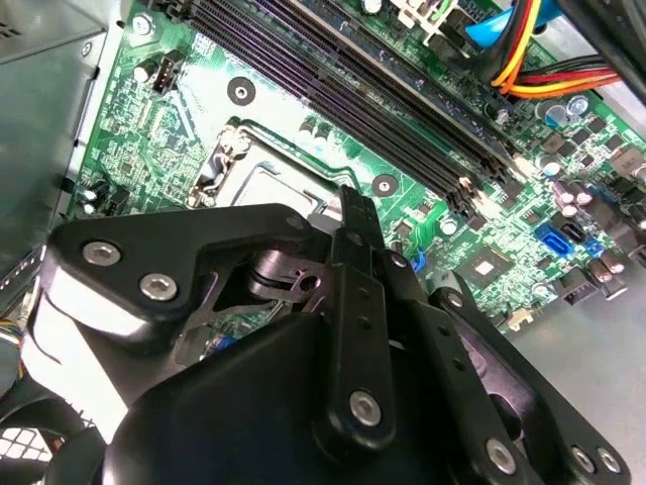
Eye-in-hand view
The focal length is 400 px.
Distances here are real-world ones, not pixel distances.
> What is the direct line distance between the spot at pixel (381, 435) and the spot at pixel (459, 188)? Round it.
I'd say 14 centimetres.
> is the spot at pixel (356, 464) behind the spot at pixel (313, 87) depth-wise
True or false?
False.
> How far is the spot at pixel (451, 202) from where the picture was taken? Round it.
That's 18 centimetres.
